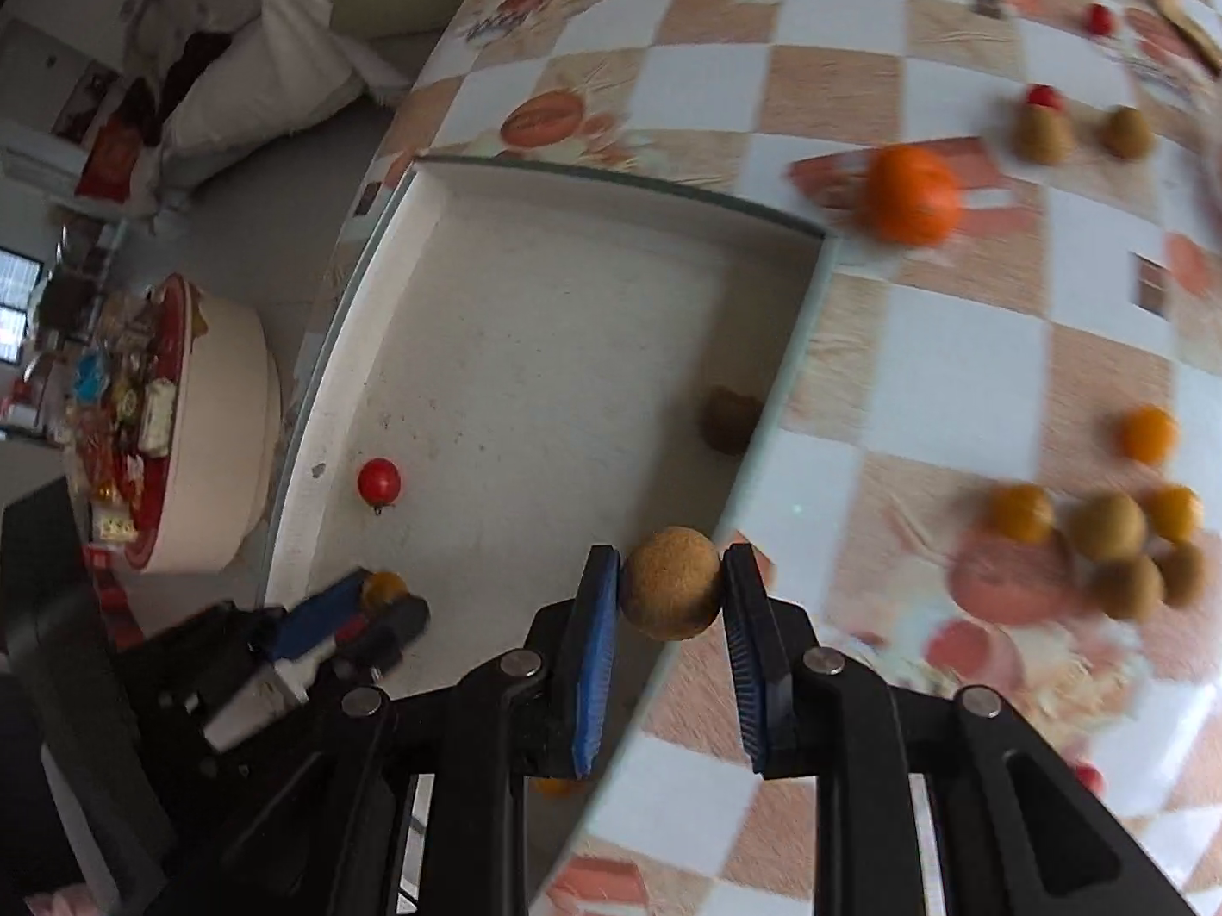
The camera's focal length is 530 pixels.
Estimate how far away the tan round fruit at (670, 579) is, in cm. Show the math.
Real size ≈ 2.5 cm
Edges: (670, 527), (670, 640)
Size in the image = 640 - 527 = 113 px
Distance = focal length · real size / size in the image = 530 · 2.5 / 113 = 11.7 cm
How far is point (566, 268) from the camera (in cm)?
22.2
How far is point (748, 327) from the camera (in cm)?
19.4
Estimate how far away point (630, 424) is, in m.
0.201
